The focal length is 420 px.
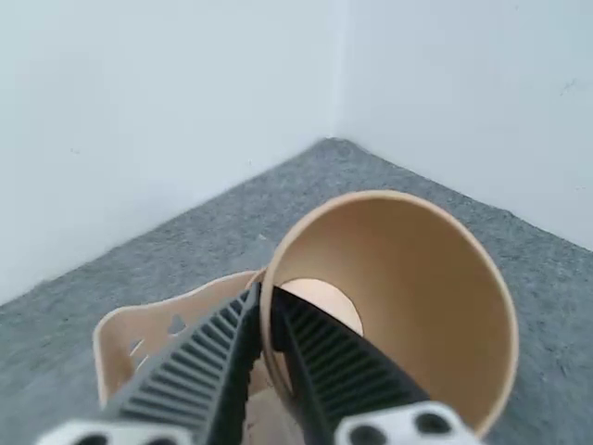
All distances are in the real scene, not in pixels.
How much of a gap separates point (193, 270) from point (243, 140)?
205 mm

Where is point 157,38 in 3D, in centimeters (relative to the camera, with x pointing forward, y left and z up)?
(42.1, 13.8, 18.5)

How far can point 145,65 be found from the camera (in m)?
0.424

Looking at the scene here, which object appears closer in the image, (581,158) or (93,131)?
(93,131)

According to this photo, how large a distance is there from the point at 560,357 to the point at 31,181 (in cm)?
52.5

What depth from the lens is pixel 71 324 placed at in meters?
0.401

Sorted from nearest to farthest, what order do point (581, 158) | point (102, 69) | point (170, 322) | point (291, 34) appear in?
point (170, 322)
point (102, 69)
point (581, 158)
point (291, 34)

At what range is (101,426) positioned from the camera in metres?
0.073

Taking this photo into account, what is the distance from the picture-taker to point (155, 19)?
1.349 feet

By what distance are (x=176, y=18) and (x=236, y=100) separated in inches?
5.11

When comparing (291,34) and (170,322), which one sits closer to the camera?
(170,322)

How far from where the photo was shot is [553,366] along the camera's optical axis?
39.1cm

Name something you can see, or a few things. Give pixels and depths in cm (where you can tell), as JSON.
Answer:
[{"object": "basket", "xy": [138, 330], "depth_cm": 23.0}, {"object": "cup", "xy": [409, 279]}]

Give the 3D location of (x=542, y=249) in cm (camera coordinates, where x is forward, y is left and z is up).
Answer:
(51.9, -30.5, -3.3)

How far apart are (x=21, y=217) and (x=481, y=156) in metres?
0.551

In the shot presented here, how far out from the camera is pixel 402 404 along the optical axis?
79 millimetres

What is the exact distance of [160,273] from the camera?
0.458m

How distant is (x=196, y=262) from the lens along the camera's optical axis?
47.3cm
